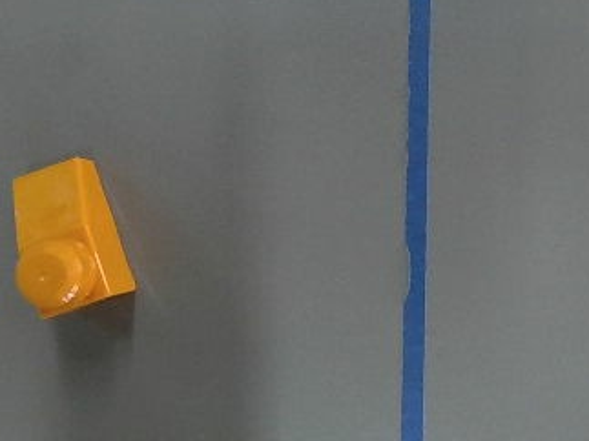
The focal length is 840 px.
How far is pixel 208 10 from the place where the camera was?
39.5 cm

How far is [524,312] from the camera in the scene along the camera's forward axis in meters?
0.380

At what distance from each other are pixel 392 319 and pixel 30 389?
0.168 metres

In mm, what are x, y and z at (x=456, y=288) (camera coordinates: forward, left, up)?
(383, -75, -32)

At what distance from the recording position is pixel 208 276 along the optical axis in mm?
394

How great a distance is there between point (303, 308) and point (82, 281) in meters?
0.098

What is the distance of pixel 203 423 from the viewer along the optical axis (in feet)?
1.290

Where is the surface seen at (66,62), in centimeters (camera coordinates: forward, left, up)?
(40.1, 10.4, 7.3)

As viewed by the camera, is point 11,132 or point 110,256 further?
point 11,132

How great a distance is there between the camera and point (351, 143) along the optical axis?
38.8 cm

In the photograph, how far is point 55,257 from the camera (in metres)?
0.350

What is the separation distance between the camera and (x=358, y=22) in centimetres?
38.8

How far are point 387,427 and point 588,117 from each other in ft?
0.559

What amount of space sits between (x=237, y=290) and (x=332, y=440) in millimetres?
81

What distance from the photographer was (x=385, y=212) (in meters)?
0.386

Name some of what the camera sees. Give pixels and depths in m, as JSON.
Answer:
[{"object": "orange block", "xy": [72, 241], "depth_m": 0.360}]
